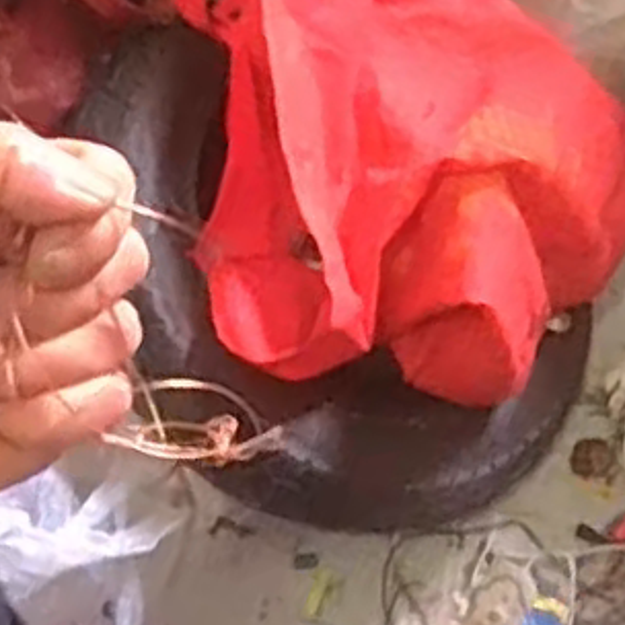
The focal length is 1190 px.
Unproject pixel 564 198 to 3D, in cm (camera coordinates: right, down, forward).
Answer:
(15.6, -7.0, 73.4)

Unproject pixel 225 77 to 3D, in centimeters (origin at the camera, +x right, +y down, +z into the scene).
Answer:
(-5.5, -15.0, 76.7)

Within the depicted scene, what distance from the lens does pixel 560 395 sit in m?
0.835

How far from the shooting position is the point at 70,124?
79.6cm

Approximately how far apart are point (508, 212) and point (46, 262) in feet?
1.431

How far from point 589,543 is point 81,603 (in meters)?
0.361

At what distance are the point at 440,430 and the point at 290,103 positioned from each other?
23.3cm

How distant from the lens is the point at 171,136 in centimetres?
74.9

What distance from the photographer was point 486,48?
30.71 inches

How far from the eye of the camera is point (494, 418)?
795 millimetres

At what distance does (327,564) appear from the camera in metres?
0.858

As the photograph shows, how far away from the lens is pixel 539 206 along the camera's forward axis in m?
0.748

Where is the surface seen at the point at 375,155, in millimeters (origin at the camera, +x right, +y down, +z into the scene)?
(40, -100, 763)

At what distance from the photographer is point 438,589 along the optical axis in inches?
33.45

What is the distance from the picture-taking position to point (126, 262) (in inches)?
12.97
